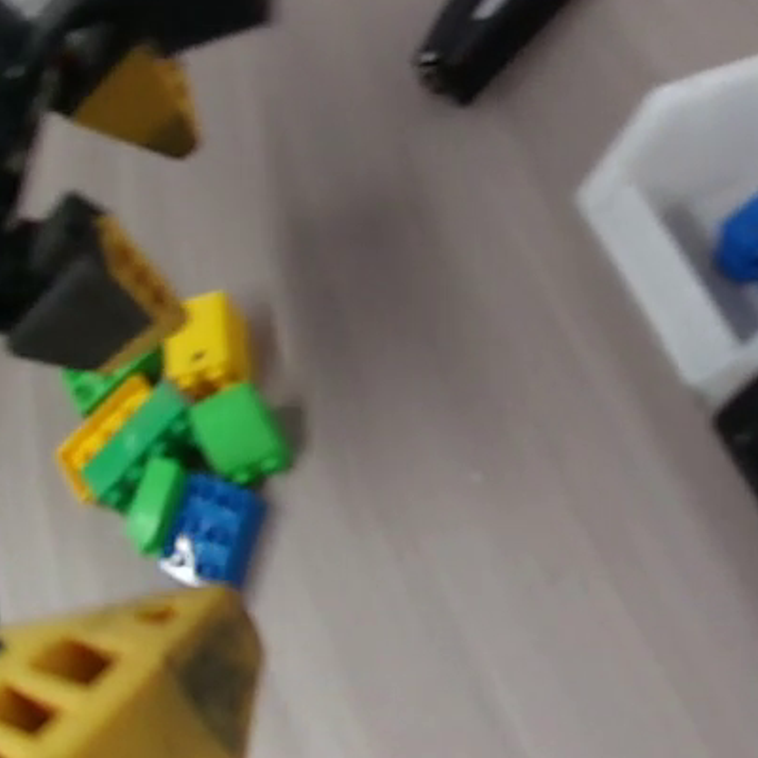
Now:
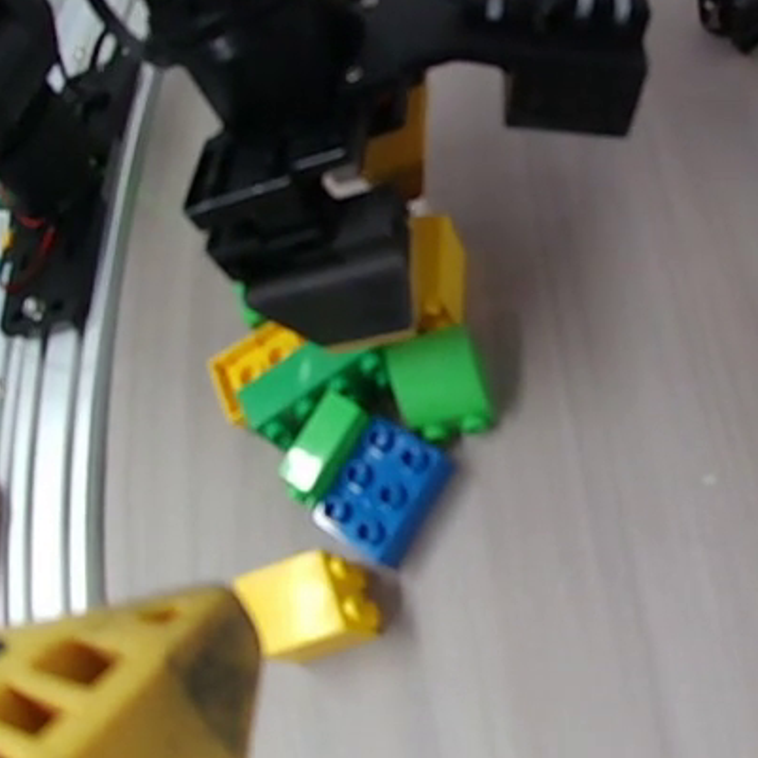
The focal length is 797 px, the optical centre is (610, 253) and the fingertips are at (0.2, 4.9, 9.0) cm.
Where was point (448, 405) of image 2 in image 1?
[249, 452]
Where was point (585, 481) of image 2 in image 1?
[373, 499]
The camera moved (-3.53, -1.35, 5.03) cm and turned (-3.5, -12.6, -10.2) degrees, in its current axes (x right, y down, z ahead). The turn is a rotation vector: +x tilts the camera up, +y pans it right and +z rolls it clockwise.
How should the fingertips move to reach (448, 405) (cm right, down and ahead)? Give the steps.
Same point in image 1: (249, 452)
Lens distortion: too large to triangulate
Depth by eye ~ 28.5 cm
Right of the camera ~ -6.0 cm
Down from the camera ~ 5.6 cm
From the fingertips = (right, down, depth) - fingertips = (-6.0, 5.6, 28.5) - (0.2, 4.9, 9.0) = (-6.2, 0.7, 19.5) cm
Between the fingers? no
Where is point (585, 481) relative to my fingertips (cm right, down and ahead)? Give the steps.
Same point in image 1: (373, 499)
Lens distortion: too large to triangulate
Depth by eye ~ 28.7 cm
Right of the camera ~ -1.0 cm
Down from the camera ~ 8.5 cm
From the fingertips = (right, down, depth) - fingertips = (-1.0, 8.5, 28.7) - (0.2, 4.9, 9.0) = (-1.2, 3.6, 19.7) cm
Between the fingers? no
